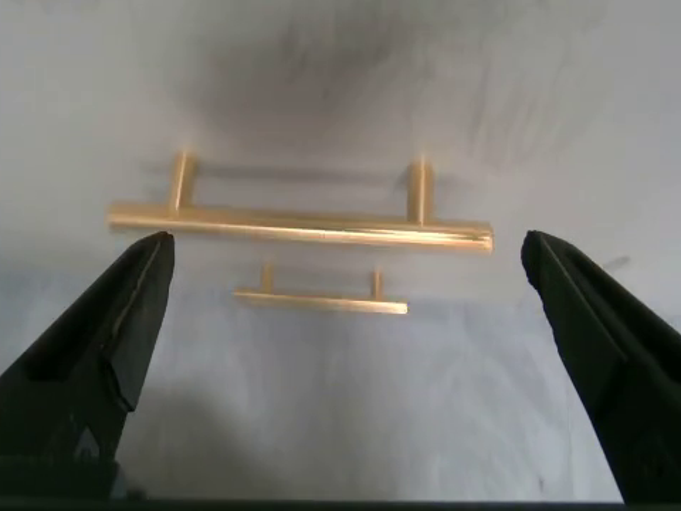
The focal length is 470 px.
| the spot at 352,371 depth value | 532 mm |
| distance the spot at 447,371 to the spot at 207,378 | 276 mm |
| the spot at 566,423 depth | 511 mm |
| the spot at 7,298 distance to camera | 564 mm |
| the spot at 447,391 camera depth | 522 mm |
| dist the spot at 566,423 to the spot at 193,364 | 422 mm |
